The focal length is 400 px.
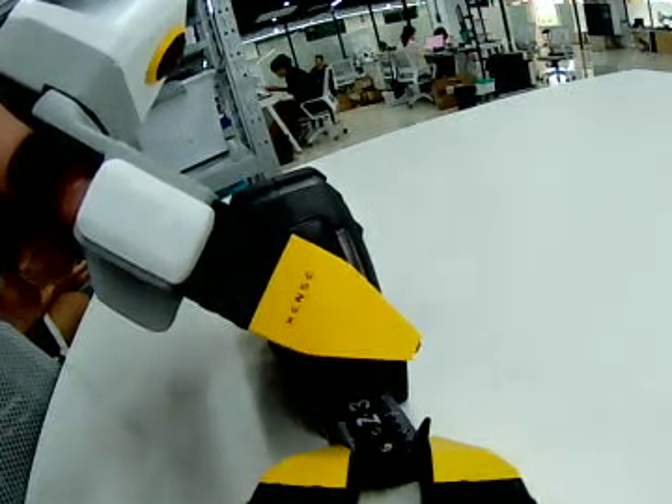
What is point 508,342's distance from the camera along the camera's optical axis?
15.1 cm

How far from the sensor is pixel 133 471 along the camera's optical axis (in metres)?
0.15

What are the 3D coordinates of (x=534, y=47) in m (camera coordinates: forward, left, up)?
(4.545, -2.715, 2.954)

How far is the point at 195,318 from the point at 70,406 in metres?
0.11

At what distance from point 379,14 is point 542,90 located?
5715 millimetres

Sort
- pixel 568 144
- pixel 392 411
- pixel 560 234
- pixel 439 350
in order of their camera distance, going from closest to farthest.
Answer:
pixel 392 411 → pixel 439 350 → pixel 560 234 → pixel 568 144

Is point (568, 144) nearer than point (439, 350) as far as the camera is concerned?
No

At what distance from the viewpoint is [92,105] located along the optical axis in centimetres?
10.2

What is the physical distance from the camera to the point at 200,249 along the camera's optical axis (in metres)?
0.10

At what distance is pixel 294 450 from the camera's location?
14.0 cm

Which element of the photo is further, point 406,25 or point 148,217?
point 406,25

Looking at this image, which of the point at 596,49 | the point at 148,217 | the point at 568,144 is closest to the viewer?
the point at 148,217

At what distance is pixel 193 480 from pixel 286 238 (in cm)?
11.1

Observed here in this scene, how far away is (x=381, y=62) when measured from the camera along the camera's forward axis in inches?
208.59

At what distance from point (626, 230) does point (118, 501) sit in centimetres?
30.5

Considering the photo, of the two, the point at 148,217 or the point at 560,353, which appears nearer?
the point at 148,217

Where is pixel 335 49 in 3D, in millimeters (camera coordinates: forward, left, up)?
(5449, 97, 3067)

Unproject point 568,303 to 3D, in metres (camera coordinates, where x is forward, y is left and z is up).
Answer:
(0.157, -0.106, -0.024)

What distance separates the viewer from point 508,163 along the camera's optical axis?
331 millimetres

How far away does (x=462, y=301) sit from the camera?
18.7 centimetres

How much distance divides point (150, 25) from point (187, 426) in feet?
0.55

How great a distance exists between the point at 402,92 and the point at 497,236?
17.459ft

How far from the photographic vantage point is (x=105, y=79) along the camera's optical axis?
0.10 metres
